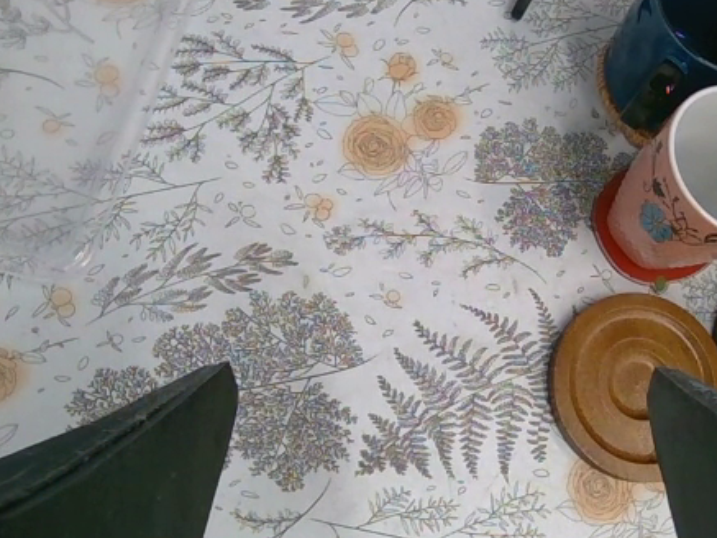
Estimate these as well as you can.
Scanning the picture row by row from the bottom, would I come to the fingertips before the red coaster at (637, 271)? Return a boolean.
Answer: True
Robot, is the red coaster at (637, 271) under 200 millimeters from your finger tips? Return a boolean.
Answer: False
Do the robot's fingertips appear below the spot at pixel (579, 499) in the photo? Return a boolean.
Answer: False
